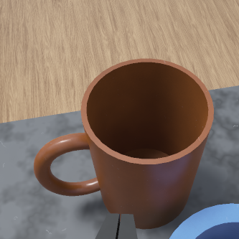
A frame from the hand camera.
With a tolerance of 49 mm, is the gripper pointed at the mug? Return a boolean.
true

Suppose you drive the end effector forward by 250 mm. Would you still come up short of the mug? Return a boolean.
false

